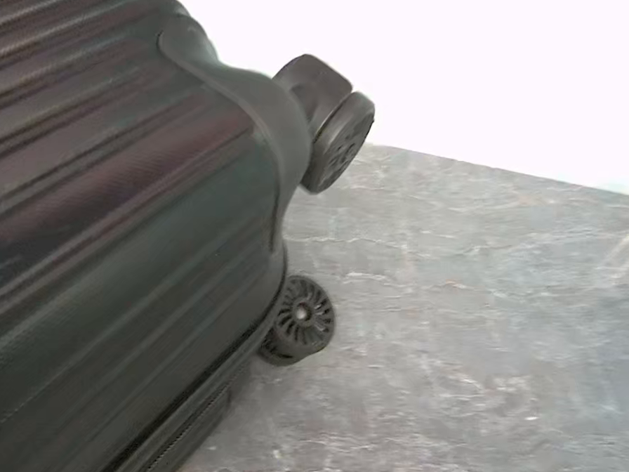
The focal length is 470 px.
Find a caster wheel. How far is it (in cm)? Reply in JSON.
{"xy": [300, 336], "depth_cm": 33.5}
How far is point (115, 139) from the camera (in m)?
0.160
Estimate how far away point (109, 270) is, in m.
0.146
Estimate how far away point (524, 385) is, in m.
0.358
